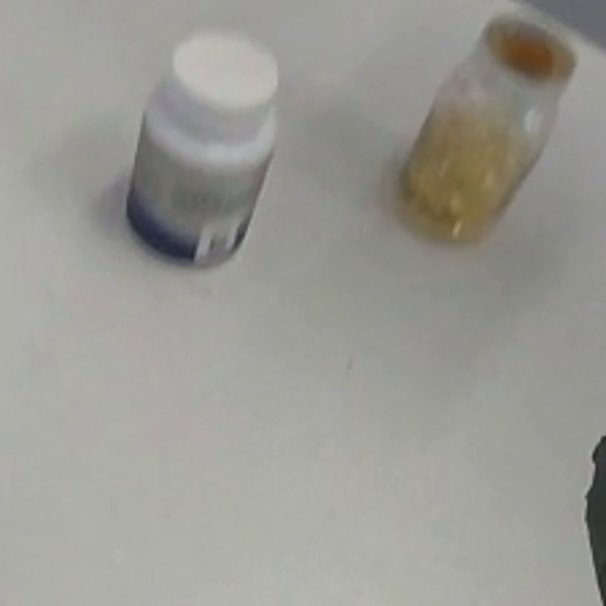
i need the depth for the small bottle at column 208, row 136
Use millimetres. I'd say 372 millimetres.
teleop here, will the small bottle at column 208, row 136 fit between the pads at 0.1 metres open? yes
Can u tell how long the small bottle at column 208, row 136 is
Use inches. Looks like 3.5 inches.
